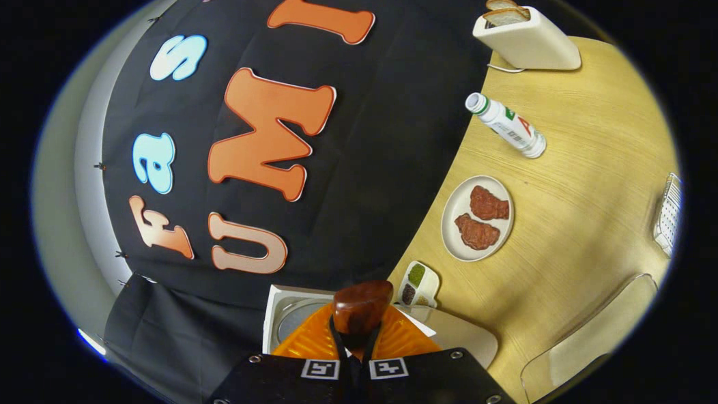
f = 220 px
**What's farther from the viewpoint: the bottle near [507, 126] or the small seasoning dish near [417, 284]?**
the small seasoning dish

**Find the distance between the spot at [357, 266] and the camera.**
0.830 m

**Check which of the spot at [491, 249] and the spot at [210, 273] is farther from the camera.**
the spot at [210, 273]

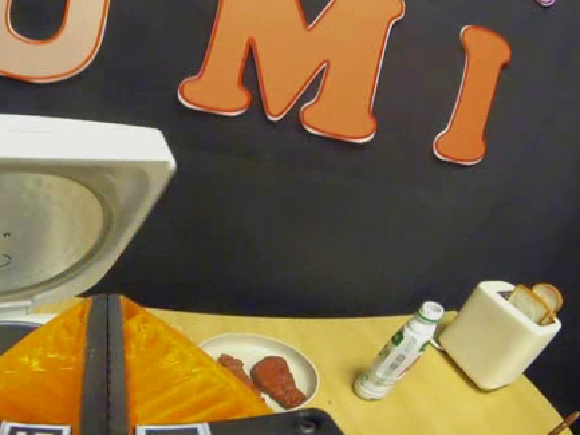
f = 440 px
**What's farther from the viewpoint: the spot at [247, 214] or the spot at [276, 60]?**
the spot at [247, 214]

**Find the distance between the plate near [303, 368] and the camera.**
0.655 m

**Check which of the spot at [406, 375] and the spot at [429, 304] is farther from the camera.**
the spot at [406, 375]

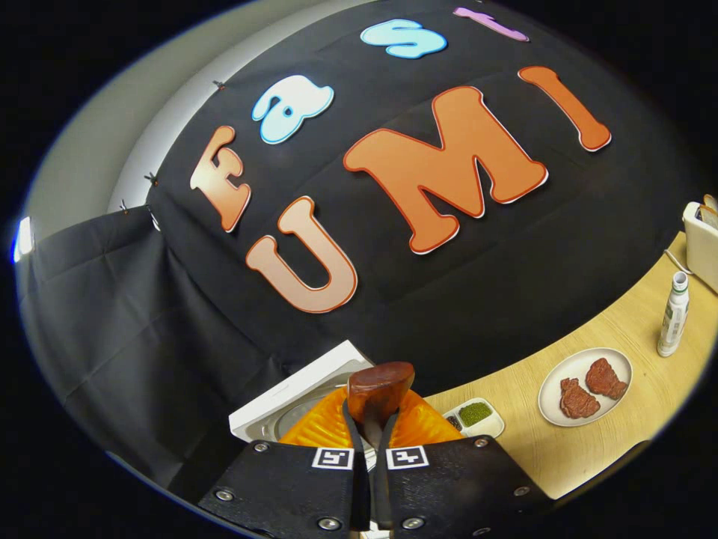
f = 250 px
**What's farther from the viewpoint: the spot at [371, 119] or the spot at [435, 387]?**
the spot at [435, 387]

**Find the distance between the spot at [477, 244] and the camera.**
0.481 m

**Check which of the spot at [394, 195] and the spot at [358, 327] is farther from the camera.**
the spot at [358, 327]

